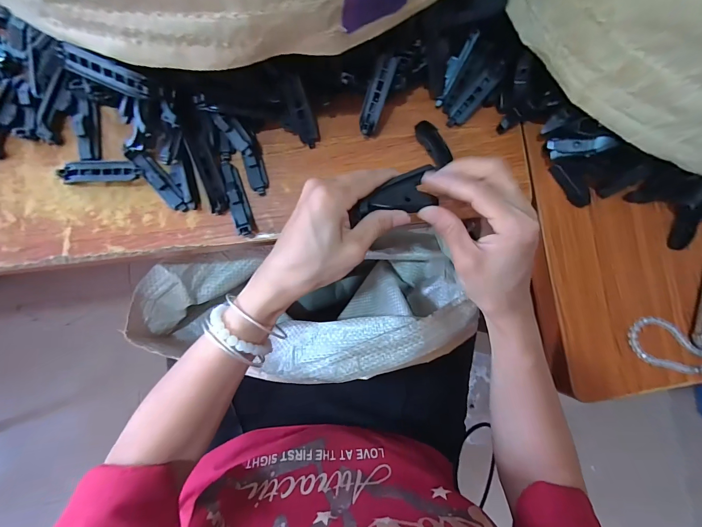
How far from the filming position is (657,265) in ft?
1.139

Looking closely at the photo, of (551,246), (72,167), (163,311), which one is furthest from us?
(163,311)

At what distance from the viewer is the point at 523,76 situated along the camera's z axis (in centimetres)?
31.9

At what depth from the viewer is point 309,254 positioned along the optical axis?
0.733 ft

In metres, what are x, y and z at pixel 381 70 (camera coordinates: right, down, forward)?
(0.027, -0.172, 0.289)

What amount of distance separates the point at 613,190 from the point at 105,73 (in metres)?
0.479

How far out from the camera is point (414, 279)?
0.468m

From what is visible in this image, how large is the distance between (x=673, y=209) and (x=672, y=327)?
4.88 inches

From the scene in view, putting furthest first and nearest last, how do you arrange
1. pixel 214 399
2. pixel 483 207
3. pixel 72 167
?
pixel 72 167, pixel 214 399, pixel 483 207

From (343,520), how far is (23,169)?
426mm

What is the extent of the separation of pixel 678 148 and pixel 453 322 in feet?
0.823

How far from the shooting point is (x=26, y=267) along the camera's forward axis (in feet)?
0.962

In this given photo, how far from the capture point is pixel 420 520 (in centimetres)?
26.3

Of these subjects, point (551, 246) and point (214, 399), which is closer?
point (214, 399)

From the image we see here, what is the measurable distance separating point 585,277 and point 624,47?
20.5 cm

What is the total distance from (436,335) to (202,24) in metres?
0.316

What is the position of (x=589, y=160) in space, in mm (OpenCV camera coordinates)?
(237, -103, 321)

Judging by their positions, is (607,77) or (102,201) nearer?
(607,77)

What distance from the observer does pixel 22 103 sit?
0.959 ft

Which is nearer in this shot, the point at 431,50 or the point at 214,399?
the point at 214,399

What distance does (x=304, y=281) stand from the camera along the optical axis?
0.229m

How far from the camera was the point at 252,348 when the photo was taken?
0.246 m

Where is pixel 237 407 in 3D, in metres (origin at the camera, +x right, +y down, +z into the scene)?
(-0.142, 0.180, 0.404)
